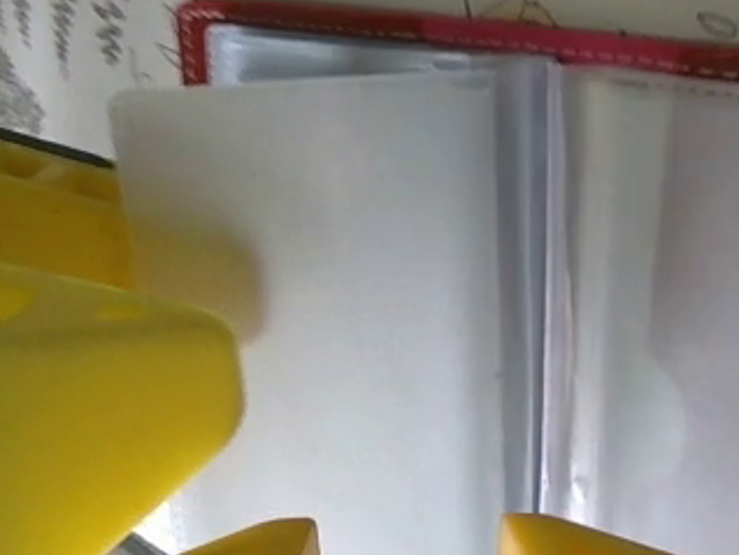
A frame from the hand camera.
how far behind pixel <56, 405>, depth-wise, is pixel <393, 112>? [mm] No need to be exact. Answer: 29
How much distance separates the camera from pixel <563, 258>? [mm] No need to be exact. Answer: 128
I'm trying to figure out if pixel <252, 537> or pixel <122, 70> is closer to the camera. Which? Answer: pixel <252, 537>
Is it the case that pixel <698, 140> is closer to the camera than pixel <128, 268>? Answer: Yes.
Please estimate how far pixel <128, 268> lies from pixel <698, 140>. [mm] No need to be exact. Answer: 81
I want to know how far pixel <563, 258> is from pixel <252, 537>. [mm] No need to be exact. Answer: 63
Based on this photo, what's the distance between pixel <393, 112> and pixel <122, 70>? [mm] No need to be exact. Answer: 103
